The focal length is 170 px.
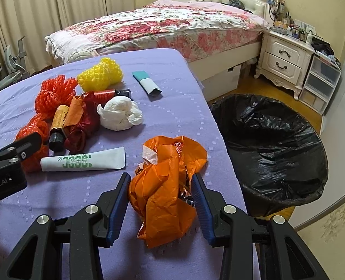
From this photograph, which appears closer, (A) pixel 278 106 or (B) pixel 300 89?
(A) pixel 278 106

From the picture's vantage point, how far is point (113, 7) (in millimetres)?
2138

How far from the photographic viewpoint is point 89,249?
0.159ft

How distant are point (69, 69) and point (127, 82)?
214 mm

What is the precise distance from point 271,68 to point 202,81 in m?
0.90

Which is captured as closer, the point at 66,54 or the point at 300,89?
the point at 66,54

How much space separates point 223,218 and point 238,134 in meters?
0.34

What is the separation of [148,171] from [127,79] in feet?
0.73

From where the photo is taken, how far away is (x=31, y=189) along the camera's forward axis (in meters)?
0.13

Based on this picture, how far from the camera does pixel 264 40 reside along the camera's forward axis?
1248 millimetres

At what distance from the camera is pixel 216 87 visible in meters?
1.23

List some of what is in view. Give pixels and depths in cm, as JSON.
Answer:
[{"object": "white tube", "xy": [83, 163], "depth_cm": 14.6}, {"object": "black bag", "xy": [271, 145], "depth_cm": 35.9}, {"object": "crumpled orange plastic bag", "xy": [164, 180], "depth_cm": 9.5}]

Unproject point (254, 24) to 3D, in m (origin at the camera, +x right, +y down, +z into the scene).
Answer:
(0.693, -0.935, 1.035)

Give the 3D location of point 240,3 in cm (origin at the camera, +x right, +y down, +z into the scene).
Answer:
(82.3, -156.3, 135.7)

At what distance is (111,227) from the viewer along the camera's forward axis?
6.6 centimetres

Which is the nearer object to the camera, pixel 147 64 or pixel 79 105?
pixel 79 105

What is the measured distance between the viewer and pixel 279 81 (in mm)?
1388

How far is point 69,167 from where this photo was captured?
0.468ft
